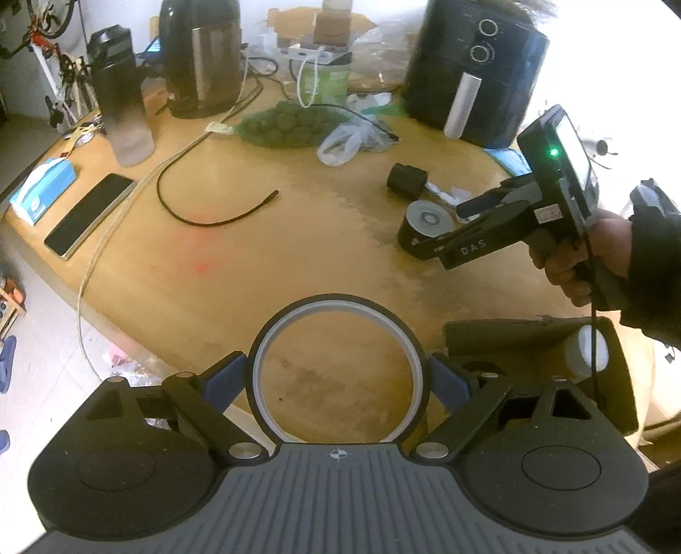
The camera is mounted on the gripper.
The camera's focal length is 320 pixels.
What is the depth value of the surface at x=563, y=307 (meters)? 0.355 meters.
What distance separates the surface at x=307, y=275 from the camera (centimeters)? 33.3 centimeters.
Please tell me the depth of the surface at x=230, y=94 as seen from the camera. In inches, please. 20.0 inches.
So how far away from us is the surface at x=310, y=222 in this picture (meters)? 0.374 meters.
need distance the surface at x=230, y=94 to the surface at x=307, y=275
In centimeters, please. 43.4 centimeters.
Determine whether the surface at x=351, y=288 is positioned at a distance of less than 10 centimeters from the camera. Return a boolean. False
